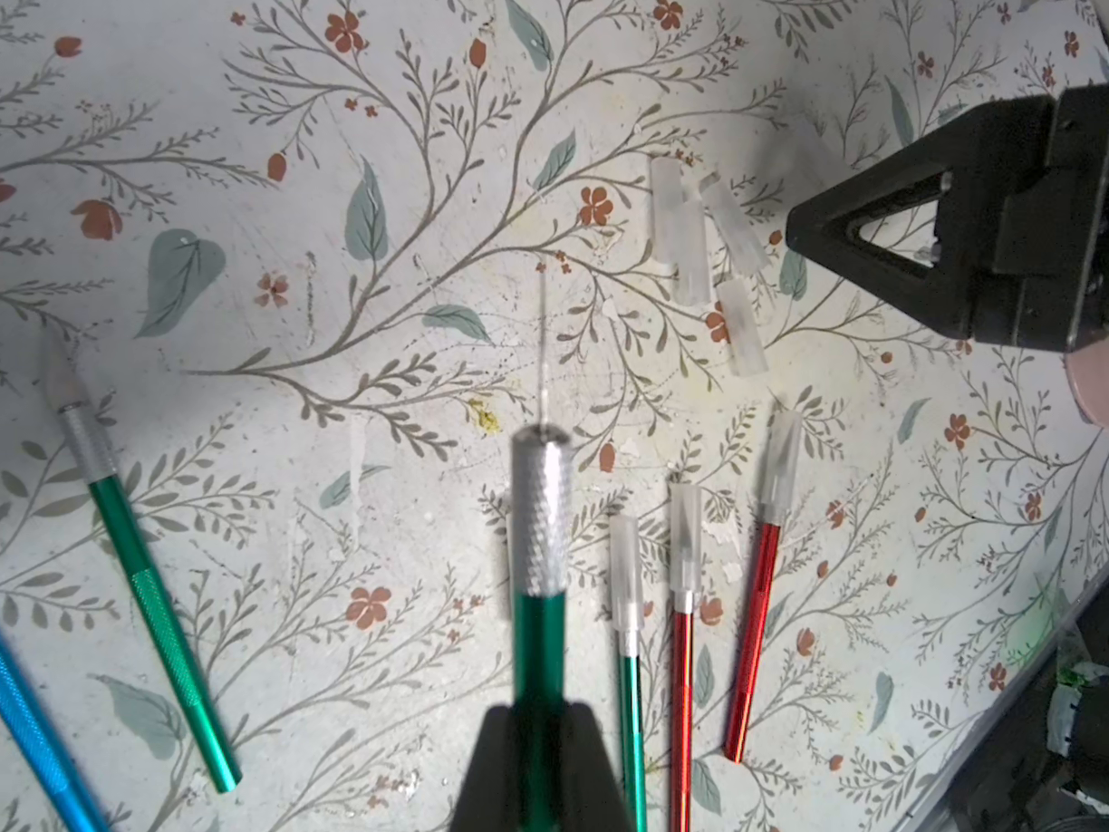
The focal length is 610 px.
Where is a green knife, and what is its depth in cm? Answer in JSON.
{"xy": [65, 395], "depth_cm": 16.9}
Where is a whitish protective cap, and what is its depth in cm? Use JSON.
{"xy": [784, 432], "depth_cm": 27.1}
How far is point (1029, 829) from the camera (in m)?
0.317
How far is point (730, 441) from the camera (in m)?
0.267
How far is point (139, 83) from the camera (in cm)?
18.2
